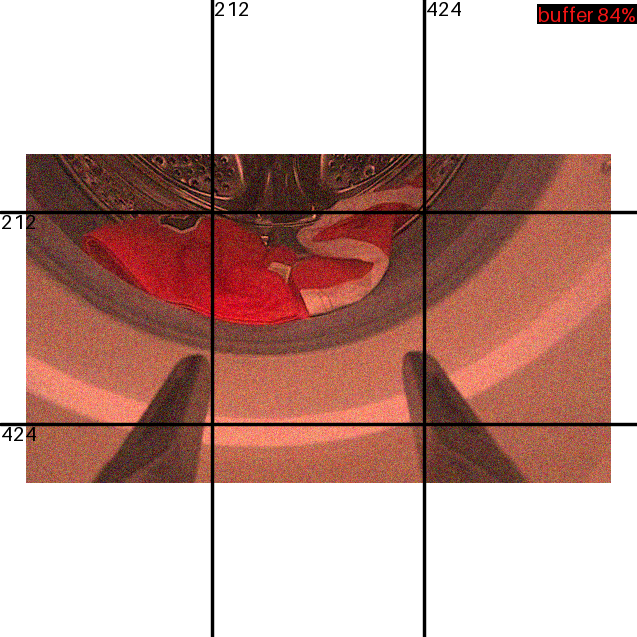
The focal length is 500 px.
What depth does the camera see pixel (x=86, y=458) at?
13.3 inches
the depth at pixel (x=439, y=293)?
11.7 inches
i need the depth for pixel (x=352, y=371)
13.2 inches
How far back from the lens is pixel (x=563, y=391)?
13.3 inches
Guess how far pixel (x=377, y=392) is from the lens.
13.6 inches
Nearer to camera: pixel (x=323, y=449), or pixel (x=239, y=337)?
pixel (x=239, y=337)
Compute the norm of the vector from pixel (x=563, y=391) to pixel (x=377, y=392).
4.8 inches
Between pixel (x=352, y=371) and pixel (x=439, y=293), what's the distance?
3.1 inches
